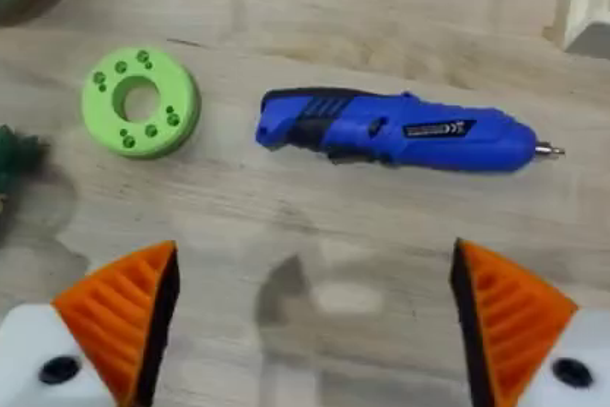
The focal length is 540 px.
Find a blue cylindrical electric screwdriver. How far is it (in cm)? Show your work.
Position in the image: (398, 128)
Endpoints: (257, 118), (538, 140)
Size in pixels = √((538 - 257)² + (140 - 118)²) = 282 px
Real size ≈ 20.2 cm
Depth = focal length · real size / size in pixels = 540 · 20.2 / 282 = 38.7 cm
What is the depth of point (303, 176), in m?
0.424
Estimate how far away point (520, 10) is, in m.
0.429
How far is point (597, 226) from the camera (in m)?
0.409
